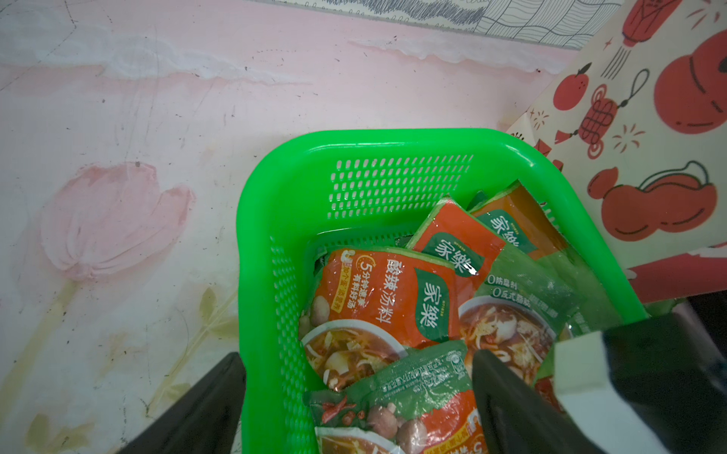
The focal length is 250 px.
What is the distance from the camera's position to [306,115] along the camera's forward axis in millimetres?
316

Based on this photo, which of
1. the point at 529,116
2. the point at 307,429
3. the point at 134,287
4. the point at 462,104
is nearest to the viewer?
the point at 307,429

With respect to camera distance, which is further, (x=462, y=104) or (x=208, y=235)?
(x=462, y=104)

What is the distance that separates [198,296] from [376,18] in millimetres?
494

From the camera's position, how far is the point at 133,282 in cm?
20.9

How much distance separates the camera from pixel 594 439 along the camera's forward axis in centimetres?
9.3

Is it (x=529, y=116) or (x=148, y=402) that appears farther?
(x=529, y=116)

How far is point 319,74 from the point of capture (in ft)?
1.15

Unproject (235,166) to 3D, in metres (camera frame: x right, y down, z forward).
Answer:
(-0.130, -0.054, 0.269)

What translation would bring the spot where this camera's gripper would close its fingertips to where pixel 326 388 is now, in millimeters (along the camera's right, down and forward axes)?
(-24, 66, 95)

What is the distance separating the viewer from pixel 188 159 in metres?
0.26

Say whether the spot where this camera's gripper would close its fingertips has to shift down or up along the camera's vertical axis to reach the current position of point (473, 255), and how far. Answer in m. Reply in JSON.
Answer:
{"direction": "up", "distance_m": 0.025}

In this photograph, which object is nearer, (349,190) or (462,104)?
(349,190)

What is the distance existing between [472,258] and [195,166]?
0.904 ft

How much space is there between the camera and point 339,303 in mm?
185

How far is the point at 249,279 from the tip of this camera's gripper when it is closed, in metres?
0.07

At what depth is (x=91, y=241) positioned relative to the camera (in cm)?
21.4

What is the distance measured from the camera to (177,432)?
2.43 inches

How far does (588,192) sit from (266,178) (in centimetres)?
26.6

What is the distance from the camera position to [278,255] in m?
0.17

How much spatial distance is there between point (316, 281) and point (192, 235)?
127 millimetres

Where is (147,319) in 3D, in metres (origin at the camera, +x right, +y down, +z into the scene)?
(-0.166, 0.073, 0.201)

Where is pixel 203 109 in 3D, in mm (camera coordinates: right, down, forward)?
(-176, -119, 288)

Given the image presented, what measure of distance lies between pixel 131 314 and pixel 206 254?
0.07 metres

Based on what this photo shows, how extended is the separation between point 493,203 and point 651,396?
17.0 centimetres

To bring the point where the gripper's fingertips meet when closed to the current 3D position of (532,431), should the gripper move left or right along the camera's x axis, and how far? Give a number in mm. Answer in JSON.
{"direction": "right", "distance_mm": 44}

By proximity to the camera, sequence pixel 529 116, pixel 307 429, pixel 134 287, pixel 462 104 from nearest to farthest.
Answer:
pixel 307 429 < pixel 134 287 < pixel 529 116 < pixel 462 104
